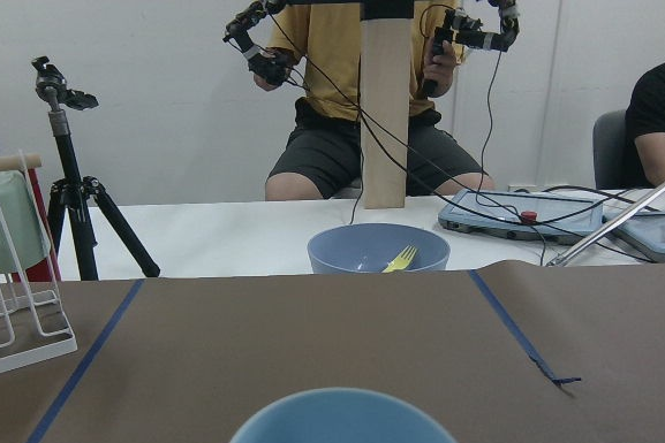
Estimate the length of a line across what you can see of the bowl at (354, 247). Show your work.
Real size ≈ 19.6 cm
Opposite edges: (308, 249), (448, 245)
Apparent size = √((448 − 308)² + (249 − 245)²) = 140 px
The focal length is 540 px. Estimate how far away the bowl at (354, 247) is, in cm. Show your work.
Distance from the camera = focal length × real size / apparent size = 540 × 19.6 / 140 = 75.6 cm
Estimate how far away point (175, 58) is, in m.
2.234
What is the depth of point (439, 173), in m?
1.373
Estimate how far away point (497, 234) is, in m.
1.022
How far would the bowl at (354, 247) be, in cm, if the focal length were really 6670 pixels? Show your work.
Distance from the camera = focal length × real size / apparent size = 6670 × 19.6 / 140 = 933.8 cm
